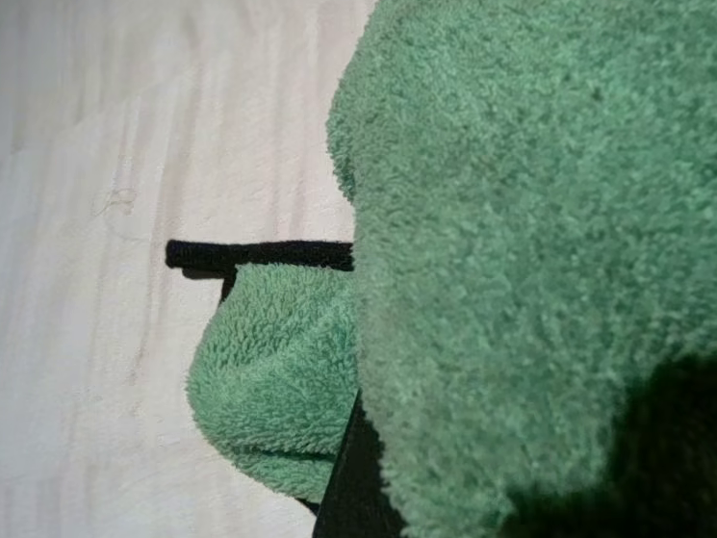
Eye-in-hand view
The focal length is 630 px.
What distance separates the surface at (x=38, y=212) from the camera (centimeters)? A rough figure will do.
Maybe 23 cm.
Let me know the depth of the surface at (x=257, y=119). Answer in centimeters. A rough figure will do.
The depth is 20 cm.
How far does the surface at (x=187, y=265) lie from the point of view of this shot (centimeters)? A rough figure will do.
Close to 18 cm.
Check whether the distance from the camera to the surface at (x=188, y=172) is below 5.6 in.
Nope
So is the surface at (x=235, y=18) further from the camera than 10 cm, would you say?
Yep
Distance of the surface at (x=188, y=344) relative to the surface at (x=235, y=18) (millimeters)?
Just about 116 mm.
